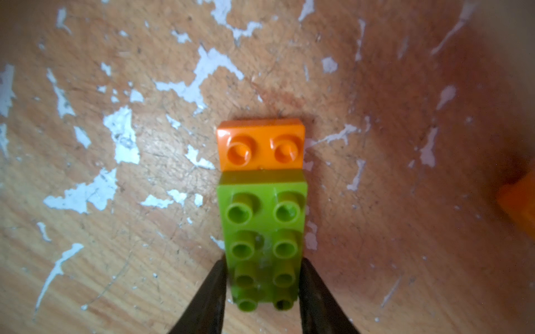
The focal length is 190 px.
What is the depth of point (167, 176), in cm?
8.6
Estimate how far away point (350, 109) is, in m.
0.080
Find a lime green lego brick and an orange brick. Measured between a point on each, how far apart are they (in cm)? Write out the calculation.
Lime green lego brick: at (263, 240), depth ≈ 7.8 cm
Orange brick: at (261, 144), depth ≈ 7.2 cm
Offset in the image plane ≈ 3.7 cm
Depth offset = 7.8 - 7.2 = 0.6 cm
Total distance = √(offset in the image plane² + depth offset²) = √(3.7² + 0.6²) = 3.7 cm
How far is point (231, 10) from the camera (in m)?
0.072
